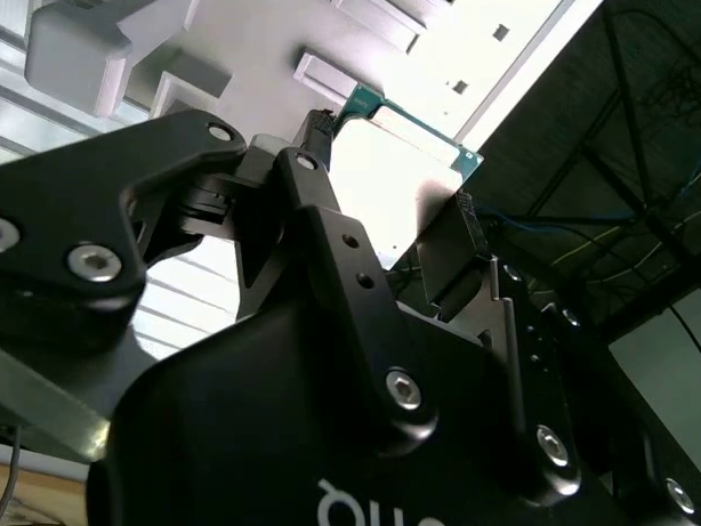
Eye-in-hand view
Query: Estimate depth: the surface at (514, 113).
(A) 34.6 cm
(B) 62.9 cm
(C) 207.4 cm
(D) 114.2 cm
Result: D
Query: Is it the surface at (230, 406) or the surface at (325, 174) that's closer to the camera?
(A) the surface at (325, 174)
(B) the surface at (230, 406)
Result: B
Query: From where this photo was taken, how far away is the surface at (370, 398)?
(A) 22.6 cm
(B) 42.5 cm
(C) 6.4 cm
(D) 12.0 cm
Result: C
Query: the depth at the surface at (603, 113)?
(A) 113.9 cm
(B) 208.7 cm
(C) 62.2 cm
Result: A
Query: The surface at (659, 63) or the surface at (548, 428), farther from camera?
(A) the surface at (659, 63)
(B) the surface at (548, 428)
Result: A
